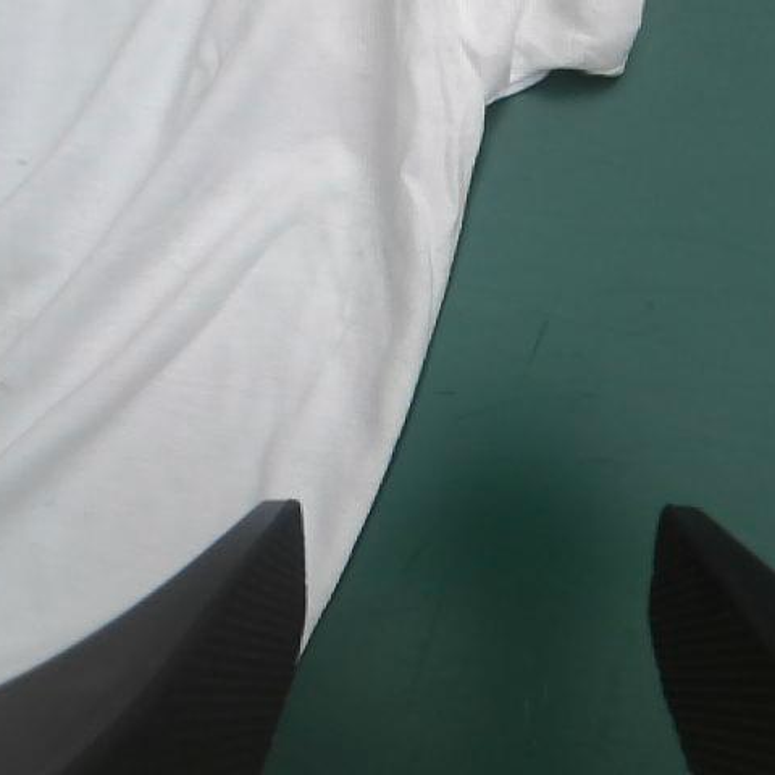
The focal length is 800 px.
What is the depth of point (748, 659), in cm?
8.6
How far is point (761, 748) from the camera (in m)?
0.082
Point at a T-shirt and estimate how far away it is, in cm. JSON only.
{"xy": [210, 192], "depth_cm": 26.4}
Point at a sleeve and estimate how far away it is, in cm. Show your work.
Pixel: (515, 39)
Edges: (465, 50), (628, 50)
Apparent size = 628 - 465 = 163 px
Physical size ≈ 5.4 cm
Distance from the camera = focal length × physical size / apparent size = 800 × 5.4 / 163 = 26.5 cm
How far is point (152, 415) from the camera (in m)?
0.259
